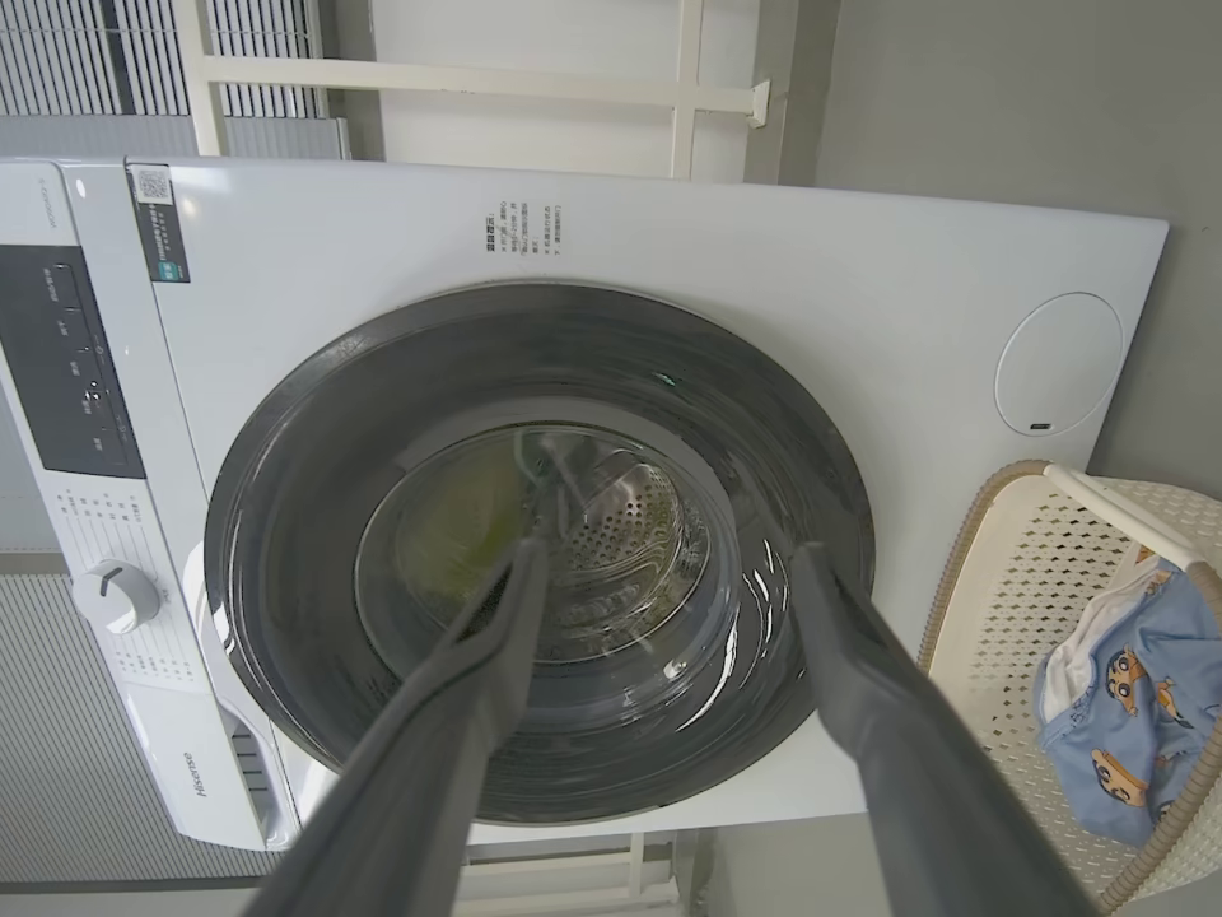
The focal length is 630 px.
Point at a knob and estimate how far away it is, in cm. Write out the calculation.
Location: (115, 596)
Edge pixels: (97, 565), (133, 628)
Size in pixels = √((133 - 97)² + (628 - 565)²) = 73 px
True size ≈ 5.0 cm
Distance from the camera = focal length · true size / size in pixels = 630 · 5.0 / 73 = 43.2 cm
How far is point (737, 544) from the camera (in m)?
0.46
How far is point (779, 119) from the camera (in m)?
0.98
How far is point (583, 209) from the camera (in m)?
0.36
